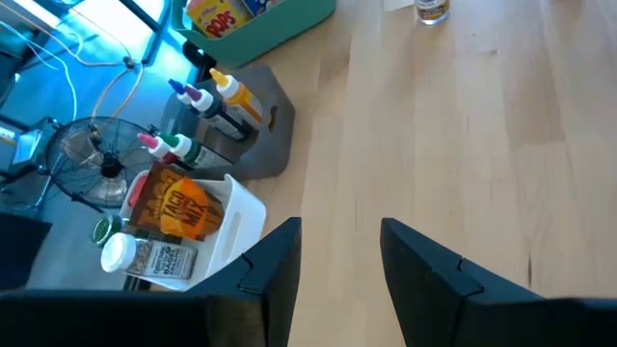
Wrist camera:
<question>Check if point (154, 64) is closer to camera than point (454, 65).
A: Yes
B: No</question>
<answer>B: No</answer>
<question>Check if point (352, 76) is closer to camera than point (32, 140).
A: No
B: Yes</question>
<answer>B: Yes</answer>
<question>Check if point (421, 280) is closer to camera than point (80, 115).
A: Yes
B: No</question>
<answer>A: Yes</answer>
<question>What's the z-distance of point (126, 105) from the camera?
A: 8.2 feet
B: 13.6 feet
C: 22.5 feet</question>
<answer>A: 8.2 feet</answer>
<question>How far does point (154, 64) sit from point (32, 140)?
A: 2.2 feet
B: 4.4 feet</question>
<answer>B: 4.4 feet</answer>
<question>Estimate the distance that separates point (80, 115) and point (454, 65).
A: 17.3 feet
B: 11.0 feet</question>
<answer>B: 11.0 feet</answer>
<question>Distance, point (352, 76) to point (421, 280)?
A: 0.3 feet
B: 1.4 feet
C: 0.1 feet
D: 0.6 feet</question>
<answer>B: 1.4 feet</answer>
